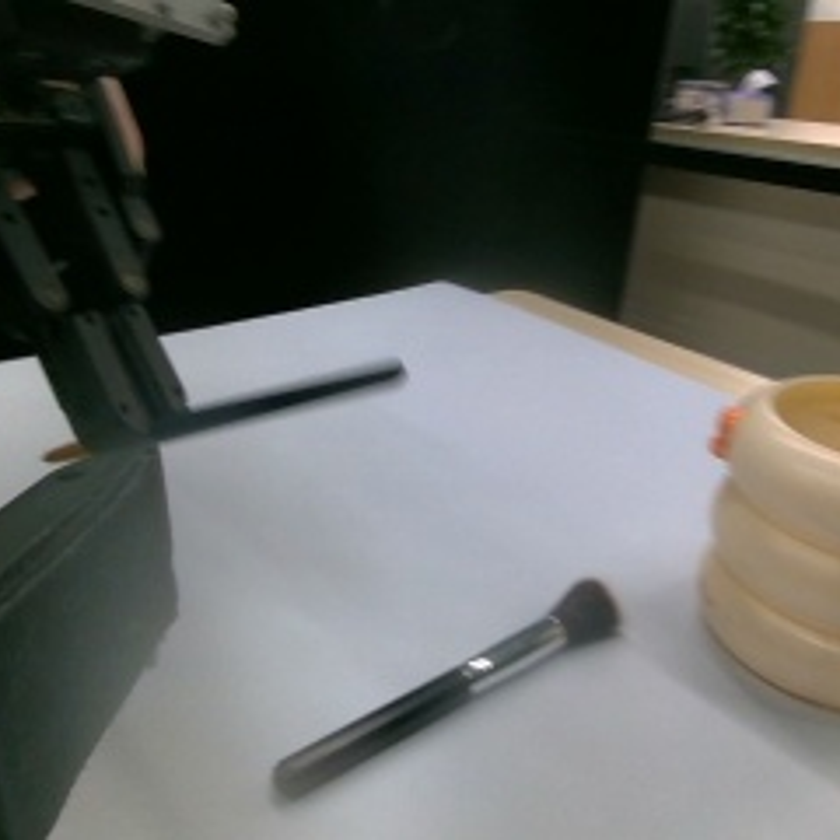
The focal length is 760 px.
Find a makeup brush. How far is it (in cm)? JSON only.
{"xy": [442, 687], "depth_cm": 27.1}
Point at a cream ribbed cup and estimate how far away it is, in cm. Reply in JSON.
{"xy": [827, 533], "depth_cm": 25.0}
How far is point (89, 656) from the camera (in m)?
0.069
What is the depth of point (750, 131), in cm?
166.3
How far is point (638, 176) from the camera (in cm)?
148.5
